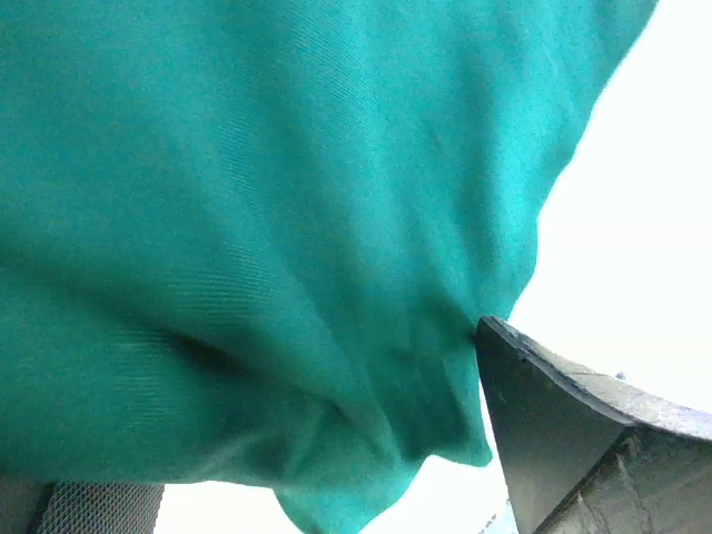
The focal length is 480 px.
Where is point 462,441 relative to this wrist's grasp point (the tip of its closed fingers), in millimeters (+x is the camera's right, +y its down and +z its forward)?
(39, 35, 1)

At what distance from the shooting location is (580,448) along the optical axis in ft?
0.287

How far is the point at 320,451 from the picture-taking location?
129 mm

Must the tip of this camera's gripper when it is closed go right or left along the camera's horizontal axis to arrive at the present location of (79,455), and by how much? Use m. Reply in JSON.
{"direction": "left", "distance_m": 0.040}

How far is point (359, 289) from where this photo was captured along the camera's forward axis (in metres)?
0.131

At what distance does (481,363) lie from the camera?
145mm

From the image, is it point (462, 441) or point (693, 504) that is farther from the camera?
point (462, 441)

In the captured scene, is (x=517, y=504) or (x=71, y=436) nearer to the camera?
(x=71, y=436)

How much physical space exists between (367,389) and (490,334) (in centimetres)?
3.8

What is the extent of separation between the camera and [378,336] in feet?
0.448

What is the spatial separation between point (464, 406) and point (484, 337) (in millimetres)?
24

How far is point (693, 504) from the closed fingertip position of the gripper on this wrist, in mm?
101

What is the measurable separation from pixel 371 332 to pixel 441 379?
2.9cm

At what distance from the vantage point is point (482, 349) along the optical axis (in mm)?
143

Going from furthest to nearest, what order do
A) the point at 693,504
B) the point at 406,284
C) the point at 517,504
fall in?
the point at 406,284 → the point at 517,504 → the point at 693,504

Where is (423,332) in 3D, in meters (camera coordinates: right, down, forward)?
(0.020, 0.019, 0.144)

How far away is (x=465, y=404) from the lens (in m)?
0.148

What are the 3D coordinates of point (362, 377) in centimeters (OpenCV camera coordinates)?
(0.2, 3.1, 13.4)

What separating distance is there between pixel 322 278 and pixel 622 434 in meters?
0.074

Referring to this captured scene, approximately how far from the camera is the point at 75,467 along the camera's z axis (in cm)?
7.7

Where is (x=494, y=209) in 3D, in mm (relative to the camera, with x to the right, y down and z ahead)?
(44, -18, 157)

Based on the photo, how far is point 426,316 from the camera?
0.144 metres

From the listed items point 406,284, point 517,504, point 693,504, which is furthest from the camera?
point 406,284

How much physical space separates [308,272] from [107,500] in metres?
0.065

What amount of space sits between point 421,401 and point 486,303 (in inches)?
1.57
